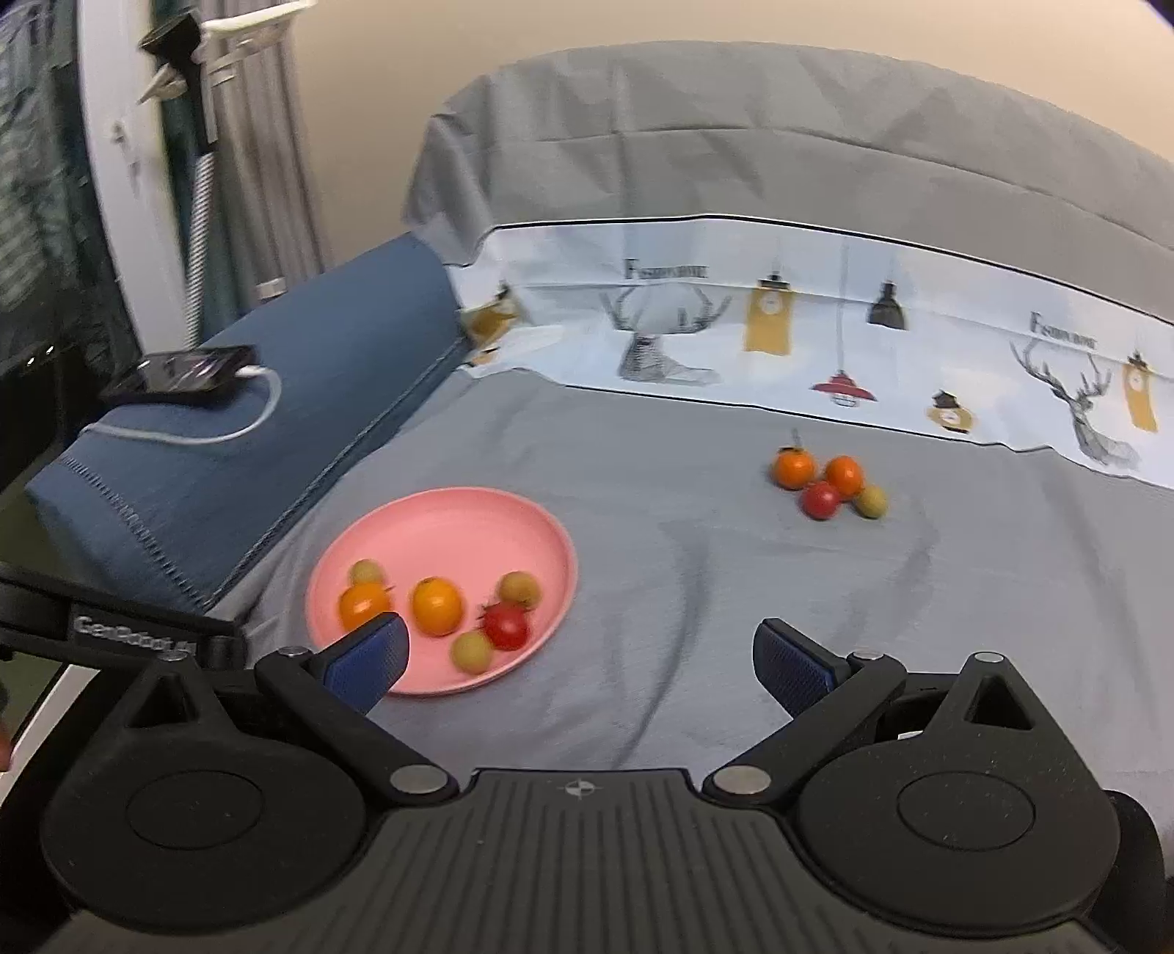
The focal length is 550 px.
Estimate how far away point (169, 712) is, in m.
0.068
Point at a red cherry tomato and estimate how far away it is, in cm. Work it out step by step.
Pixel: (507, 627)
Endpoints: (502, 602), (507, 650)
Size in the image = √((507 - 502)² + (650 - 602)²) = 48 px
True size ≈ 3.2 cm
Distance = focal length · true size / size in the image = 550 · 3.2 / 48 = 36.7 cm
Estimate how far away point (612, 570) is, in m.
0.414
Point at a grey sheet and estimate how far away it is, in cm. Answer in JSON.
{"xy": [1037, 558], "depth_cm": 36.8}
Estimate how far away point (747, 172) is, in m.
0.595
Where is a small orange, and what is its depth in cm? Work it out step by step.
Pixel: (438, 604)
Endpoints: (438, 577), (438, 635)
Size in the image = 635 - 577 = 58 px
True size ≈ 3.9 cm
Distance = focal length · true size / size in the image = 550 · 3.9 / 58 = 37.0 cm
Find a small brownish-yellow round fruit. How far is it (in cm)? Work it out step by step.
Pixel: (519, 588)
Endpoints: (499, 580), (541, 596)
Size in the image = √((541 - 499)² + (596 - 580)²) = 45 px
True size ≈ 3.1 cm
Distance = focal length · true size / size in the image = 550 · 3.1 / 45 = 37.9 cm
